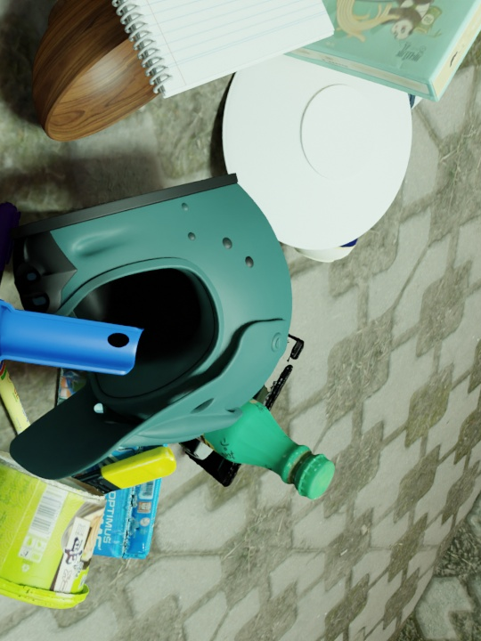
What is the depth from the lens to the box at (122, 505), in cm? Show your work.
Opposite edges: (82, 373), (130, 559)
Actual size parallel to the image plane ≈ 19.6 cm
Size in pixels = sqrt((130 - 82)^2 + (559 - 373)^2) = 192 px
Focal length ≈ 820 px
Depth = focal length * actual size / size in pixels = 820 * 19.6 / 192 = 83.7 cm
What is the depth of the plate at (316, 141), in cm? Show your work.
Opposite edges: (306, 61), (306, 251)
Actual size parallel to the image plane ≈ 18.6 cm
Size in pixels = 251 - 61 = 190 px
Depth = focal length * actual size / size in pixels = 820 * 18.6 / 190 = 80.3 cm
